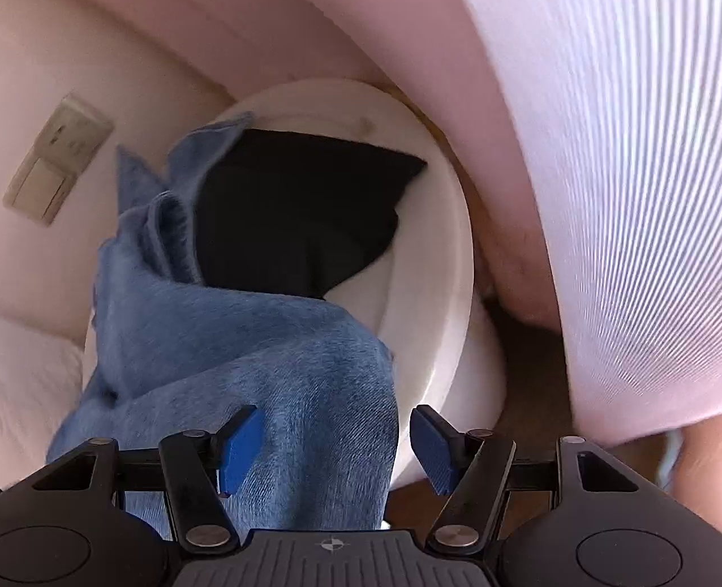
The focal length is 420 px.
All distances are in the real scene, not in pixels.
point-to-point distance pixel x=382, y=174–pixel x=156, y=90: 16 in
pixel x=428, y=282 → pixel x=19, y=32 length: 23 in
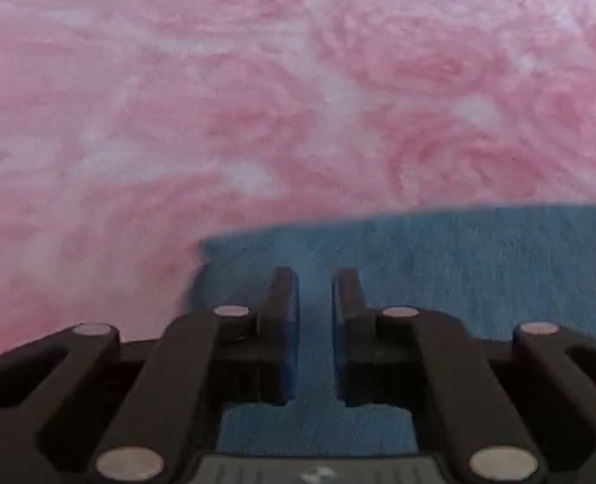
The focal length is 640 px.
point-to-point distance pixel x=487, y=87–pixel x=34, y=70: 10 in
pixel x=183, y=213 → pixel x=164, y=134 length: 2 in
